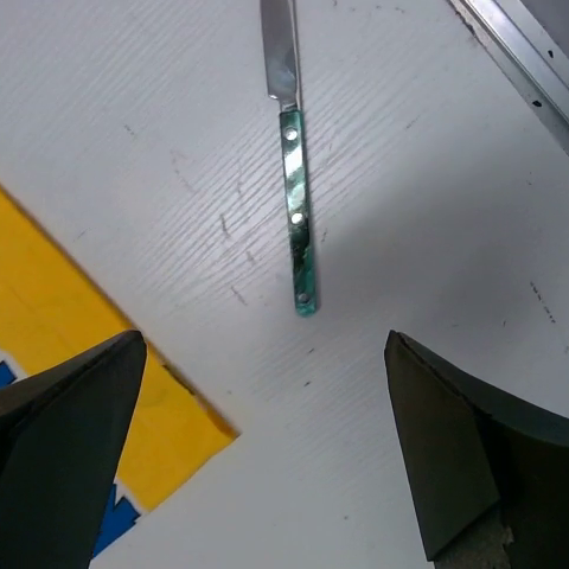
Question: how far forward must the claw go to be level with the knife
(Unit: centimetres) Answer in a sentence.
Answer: In the gripper's forward direction, the gap from the tips to the knife measures 18.6 centimetres.

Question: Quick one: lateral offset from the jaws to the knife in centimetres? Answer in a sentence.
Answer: Lining my fingers up with the knife takes a sideways move of 0.3 centimetres right.

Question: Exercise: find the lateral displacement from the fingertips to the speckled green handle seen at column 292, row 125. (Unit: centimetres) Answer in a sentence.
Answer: To line the gripper up with the speckled green handle, it needs to move 1.0 centimetres right.

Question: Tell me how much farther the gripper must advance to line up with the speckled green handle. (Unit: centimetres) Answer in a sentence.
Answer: The forward offset of the speckled green handle from the gripper's fingertips along the tool axis is 15.0 centimetres.

